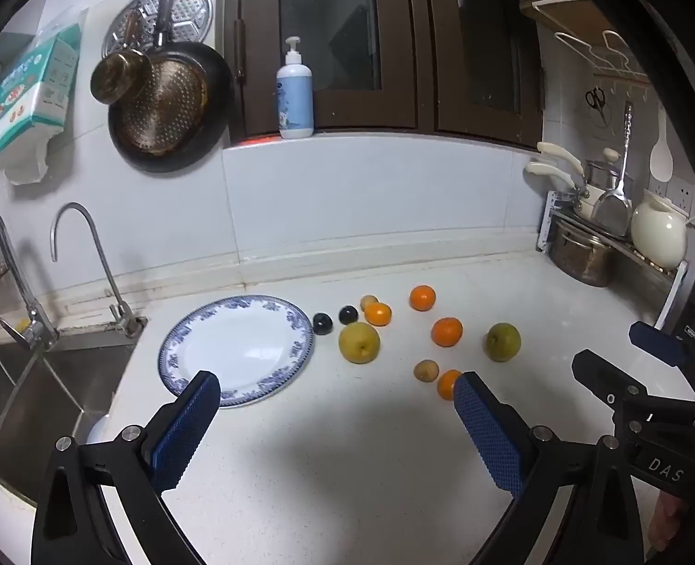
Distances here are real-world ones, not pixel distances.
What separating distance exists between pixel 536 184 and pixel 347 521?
29.55 inches

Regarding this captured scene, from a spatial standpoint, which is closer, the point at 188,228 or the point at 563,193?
the point at 188,228

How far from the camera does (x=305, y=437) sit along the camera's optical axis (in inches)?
9.76

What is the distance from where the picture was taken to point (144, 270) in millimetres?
450

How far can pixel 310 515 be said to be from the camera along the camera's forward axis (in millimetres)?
176

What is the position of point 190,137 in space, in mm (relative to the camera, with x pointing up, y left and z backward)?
(220, 232, -336)

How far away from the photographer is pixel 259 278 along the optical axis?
1.664ft

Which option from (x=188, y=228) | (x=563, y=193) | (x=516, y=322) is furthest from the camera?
(x=563, y=193)

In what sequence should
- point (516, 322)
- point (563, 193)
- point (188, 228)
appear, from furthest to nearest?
point (563, 193) > point (188, 228) > point (516, 322)

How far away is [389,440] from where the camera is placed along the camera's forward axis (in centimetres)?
24.3

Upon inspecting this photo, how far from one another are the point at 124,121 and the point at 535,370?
69.7 centimetres

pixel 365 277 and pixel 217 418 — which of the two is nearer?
pixel 217 418

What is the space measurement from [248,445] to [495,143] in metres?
0.747

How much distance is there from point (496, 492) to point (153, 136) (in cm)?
61.1

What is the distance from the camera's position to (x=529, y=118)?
0.535 m

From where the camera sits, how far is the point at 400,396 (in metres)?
0.290

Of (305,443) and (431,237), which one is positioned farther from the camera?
(431,237)

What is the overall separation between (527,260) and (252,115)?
2.200 feet

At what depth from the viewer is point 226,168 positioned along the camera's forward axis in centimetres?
41.0

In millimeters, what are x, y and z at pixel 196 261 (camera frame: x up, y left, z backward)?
(42, 280, -473)

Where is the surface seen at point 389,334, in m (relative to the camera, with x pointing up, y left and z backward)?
(-0.071, -0.057, -0.382)

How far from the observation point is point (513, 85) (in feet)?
1.604

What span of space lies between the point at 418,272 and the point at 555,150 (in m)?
0.424
